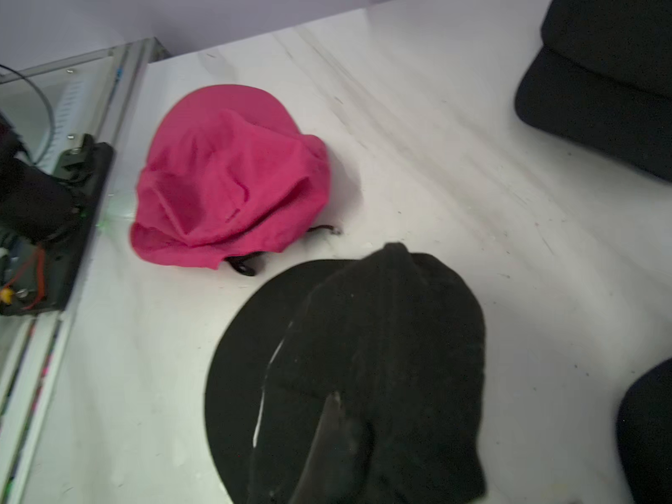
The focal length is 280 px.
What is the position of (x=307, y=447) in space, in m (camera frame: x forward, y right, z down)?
(0.106, -0.010, 0.067)

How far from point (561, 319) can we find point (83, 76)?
0.694 meters

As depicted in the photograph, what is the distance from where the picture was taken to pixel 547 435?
0.181 meters

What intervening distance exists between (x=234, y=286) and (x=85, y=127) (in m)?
0.348

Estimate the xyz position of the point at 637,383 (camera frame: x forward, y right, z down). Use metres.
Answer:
(0.176, 0.195, 0.079)

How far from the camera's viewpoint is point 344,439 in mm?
73

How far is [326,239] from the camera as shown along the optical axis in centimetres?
26.5

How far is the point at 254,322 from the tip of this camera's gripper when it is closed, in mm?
156

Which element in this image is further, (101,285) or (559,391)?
(101,285)

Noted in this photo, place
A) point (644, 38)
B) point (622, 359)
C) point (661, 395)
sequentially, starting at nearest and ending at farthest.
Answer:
point (661, 395)
point (622, 359)
point (644, 38)

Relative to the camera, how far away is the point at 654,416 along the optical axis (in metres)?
0.164

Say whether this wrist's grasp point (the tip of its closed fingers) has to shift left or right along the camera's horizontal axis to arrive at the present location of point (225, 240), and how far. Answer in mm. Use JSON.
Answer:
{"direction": "left", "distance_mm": 102}

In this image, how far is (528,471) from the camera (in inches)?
6.94

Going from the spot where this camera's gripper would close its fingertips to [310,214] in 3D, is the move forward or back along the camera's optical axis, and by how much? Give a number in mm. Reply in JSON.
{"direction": "forward", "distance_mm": 142}

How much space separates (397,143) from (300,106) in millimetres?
131

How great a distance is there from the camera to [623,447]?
0.553 ft

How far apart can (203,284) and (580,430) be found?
30.8 cm

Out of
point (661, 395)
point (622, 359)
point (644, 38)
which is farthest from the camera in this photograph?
point (644, 38)

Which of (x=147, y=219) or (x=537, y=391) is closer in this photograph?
(x=537, y=391)

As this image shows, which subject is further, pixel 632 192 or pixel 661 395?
pixel 632 192

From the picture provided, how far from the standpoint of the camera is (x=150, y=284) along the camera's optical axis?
28.5 cm

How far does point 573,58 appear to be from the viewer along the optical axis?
265 millimetres

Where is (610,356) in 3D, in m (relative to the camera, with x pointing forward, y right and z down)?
(0.189, 0.190, 0.068)

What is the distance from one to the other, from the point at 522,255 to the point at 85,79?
0.646 m

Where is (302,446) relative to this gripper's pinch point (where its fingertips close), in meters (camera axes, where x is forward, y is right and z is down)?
(0.011, -0.017, 0.019)

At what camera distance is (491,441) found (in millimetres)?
185

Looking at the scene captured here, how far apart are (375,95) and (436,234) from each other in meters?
0.178
